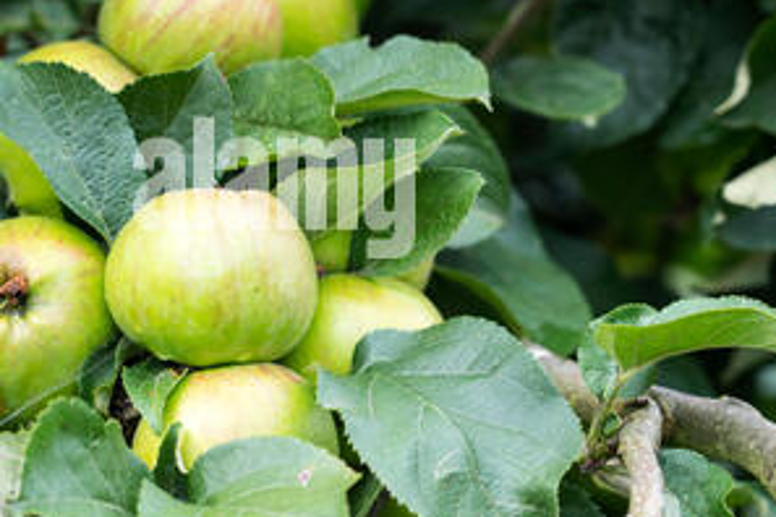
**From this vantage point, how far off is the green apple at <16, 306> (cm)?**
Around 73.3 centimeters.

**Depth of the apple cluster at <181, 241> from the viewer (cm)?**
That's 70.7 centimeters.

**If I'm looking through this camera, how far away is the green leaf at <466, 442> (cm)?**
Looks like 69.2 centimeters.

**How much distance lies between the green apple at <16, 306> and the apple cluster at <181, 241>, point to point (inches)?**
approx 2.7 inches

